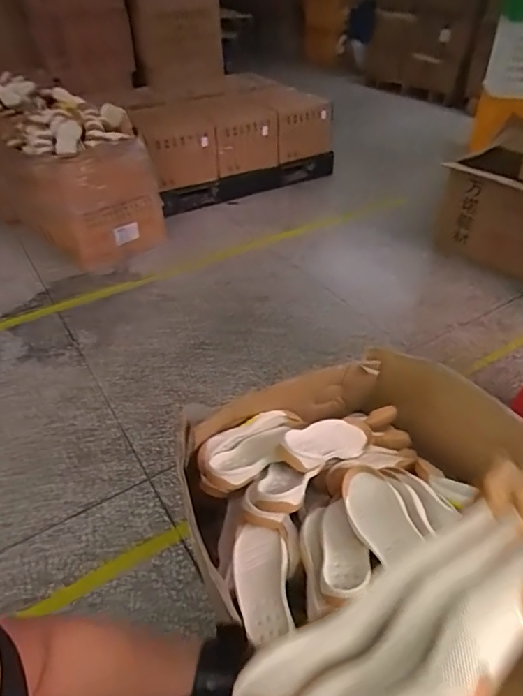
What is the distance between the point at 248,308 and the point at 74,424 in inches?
31.76

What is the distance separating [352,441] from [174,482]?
1.947 ft

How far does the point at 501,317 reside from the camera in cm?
188.0

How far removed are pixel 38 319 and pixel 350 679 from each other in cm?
195.6

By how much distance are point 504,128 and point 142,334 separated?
77.89 inches

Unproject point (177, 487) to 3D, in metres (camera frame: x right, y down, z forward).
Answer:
(-0.233, 0.387, 1.280)

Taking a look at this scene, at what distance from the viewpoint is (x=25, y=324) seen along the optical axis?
1880mm

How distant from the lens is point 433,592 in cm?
24.6

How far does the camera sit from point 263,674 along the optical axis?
0.24m

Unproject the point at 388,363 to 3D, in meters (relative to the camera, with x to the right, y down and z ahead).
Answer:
(0.261, 0.032, 0.953)

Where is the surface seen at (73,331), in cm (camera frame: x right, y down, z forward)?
(-71.7, -6.2, 181.2)

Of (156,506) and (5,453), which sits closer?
(156,506)

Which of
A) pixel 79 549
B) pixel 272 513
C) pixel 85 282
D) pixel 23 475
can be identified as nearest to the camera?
pixel 272 513

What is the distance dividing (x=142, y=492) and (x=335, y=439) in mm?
650

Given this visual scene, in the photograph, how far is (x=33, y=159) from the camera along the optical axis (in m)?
1.95

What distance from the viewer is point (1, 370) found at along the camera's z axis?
171.1cm

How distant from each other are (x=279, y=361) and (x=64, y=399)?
2.456 feet

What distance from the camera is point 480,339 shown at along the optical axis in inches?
69.97

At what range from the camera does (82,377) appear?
1.63m

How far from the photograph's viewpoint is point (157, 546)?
1.16m

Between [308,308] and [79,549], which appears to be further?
[308,308]

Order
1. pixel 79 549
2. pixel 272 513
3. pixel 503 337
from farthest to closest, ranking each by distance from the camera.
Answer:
pixel 503 337, pixel 79 549, pixel 272 513

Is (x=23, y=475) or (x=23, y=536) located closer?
(x=23, y=536)
